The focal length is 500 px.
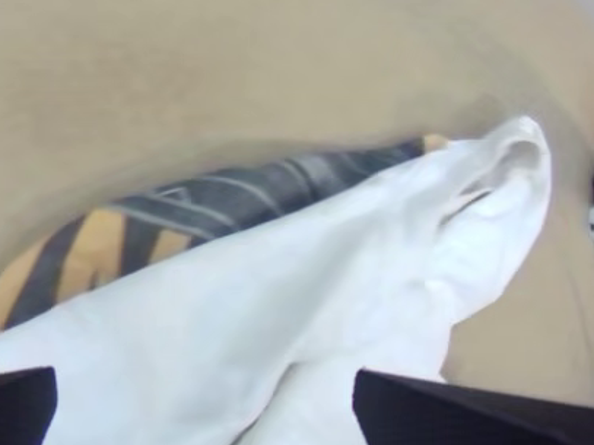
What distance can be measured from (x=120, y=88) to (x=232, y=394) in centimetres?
18.6

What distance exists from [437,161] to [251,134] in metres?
0.114

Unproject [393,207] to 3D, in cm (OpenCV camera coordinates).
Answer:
(5.3, -0.8, 27.1)

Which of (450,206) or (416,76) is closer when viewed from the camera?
(450,206)

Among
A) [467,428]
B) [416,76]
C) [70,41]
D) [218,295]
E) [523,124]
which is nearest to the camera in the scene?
[467,428]

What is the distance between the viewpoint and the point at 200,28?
0.306 meters

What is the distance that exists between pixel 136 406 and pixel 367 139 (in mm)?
225

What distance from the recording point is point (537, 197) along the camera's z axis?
12.88 inches

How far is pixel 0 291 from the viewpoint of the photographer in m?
0.200

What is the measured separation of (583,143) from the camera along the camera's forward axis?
17.49 inches

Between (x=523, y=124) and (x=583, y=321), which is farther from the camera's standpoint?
(x=583, y=321)

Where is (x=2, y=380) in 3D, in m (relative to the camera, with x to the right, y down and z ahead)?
(-0.052, 0.028, 0.076)

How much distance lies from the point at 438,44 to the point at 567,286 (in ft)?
0.740

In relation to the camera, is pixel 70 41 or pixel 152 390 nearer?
pixel 152 390

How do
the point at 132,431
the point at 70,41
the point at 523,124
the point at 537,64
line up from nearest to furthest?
the point at 132,431, the point at 70,41, the point at 523,124, the point at 537,64

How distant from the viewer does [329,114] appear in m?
0.326

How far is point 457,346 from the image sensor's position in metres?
0.323

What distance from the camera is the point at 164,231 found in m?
0.237

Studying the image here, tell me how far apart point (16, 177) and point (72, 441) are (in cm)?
14.8

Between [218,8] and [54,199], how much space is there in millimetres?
169

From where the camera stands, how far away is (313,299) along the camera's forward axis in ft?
0.737

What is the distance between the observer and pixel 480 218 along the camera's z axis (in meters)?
0.297

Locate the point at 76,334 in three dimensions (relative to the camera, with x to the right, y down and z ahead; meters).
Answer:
(-0.088, 0.046, 0.186)
